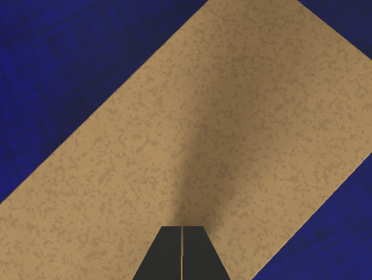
the box seen at column 195, row 154 vs the surface at column 8, row 173 nearer camera: the box seen at column 195, row 154
the surface at column 259, row 145 vs the surface at column 24, row 7 nearer camera: the surface at column 259, row 145
the surface at column 174, row 202 vs the surface at column 341, row 27 nearer camera: the surface at column 174, row 202
the surface at column 120, row 107 camera depth: 4.6 inches
